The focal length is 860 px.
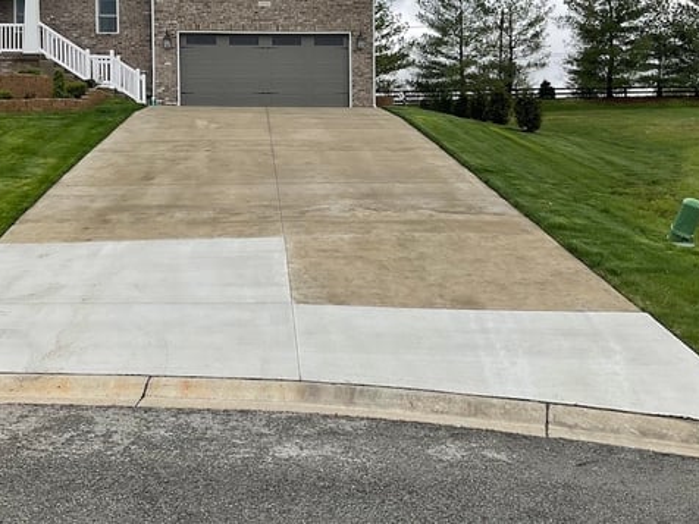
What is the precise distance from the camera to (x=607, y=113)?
3747 cm

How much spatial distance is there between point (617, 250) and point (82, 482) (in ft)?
25.3

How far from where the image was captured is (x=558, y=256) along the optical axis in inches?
408

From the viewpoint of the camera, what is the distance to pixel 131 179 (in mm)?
14343

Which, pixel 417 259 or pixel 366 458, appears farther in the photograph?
pixel 417 259

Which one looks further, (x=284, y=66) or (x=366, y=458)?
(x=284, y=66)

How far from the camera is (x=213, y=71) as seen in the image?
28731mm

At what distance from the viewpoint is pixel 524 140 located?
2195 cm

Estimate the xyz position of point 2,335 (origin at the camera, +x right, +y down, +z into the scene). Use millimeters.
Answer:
(-3021, 639, 7353)

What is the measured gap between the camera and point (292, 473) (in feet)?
16.3

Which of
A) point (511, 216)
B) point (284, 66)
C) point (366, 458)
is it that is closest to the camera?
point (366, 458)

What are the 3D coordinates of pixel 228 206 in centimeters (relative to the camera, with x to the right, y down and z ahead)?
(-178, -82, 1259)

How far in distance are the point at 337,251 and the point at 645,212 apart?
6.35 metres

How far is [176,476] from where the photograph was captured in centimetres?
484

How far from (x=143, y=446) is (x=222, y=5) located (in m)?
25.4

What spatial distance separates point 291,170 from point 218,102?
1421cm

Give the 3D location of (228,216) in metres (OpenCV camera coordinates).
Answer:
(-1.70, -0.64, 11.98)

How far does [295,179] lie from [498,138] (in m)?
8.06

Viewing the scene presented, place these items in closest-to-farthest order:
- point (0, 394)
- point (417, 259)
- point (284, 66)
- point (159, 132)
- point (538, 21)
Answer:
point (0, 394), point (417, 259), point (159, 132), point (284, 66), point (538, 21)

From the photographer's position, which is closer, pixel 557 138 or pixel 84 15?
pixel 557 138

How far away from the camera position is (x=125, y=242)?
413 inches

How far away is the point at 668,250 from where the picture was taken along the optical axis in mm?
10939

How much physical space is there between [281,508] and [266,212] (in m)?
8.05
